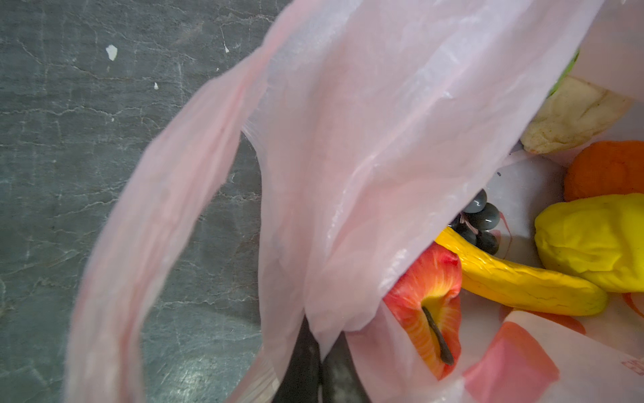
(1) How much distance separates the camera from the red apple at (428,300)?
[A] 10.3 cm
[B] 15.7 cm
Solution: [A]
(2) Who's farther from the camera here, the spot at (199,303) or the spot at (167,19)?
[A] the spot at (199,303)
[B] the spot at (167,19)
Solution: [B]
(3) is the spot at (77,370) further away than 7 cm from cam
[A] No
[B] Yes
Solution: [B]
(4) How far does the camera sit from the spot at (115,29)?
[A] 7.1 cm
[B] 15.2 cm
Solution: [B]
(5) the camera and the spot at (345,340) less than 3 cm apart?
[A] No
[B] Yes
Solution: [A]
